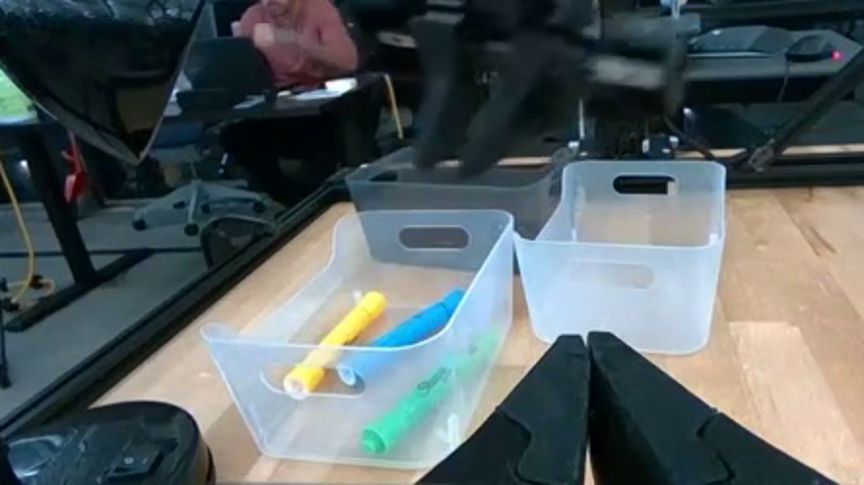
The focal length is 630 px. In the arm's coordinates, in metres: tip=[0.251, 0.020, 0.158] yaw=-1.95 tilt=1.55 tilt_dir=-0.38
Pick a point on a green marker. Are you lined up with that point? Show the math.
Green marker: pixel (408, 414)
Going straight down, the gripper lands: below the picture
Error right in the picture ≈ -0.078 m
Error up in the picture ≈ 0.177 m
Picture right, in the arm's axes = (cos(yaw), sin(yaw)) = (cos(-1.95), sin(-1.95)) = (-0.370, -0.929)
Picture up, in the arm's axes = (-sin(yaw), cos(yaw)) = (0.929, -0.370)
Move = error right × picture right + error up × picture up = -0.078 × (-0.370, -0.929) + 0.177 × (0.929, -0.370) = (0.193, 0.007) m
Target = tip + move = (0.251, 0.020) + (0.193, 0.007) = (0.444, 0.027) m
Distance to move = √(0.193² + 0.007²) = 0.193 m
Lined up (within 0.02 m)? 0.193 ≥ 0.02, so no
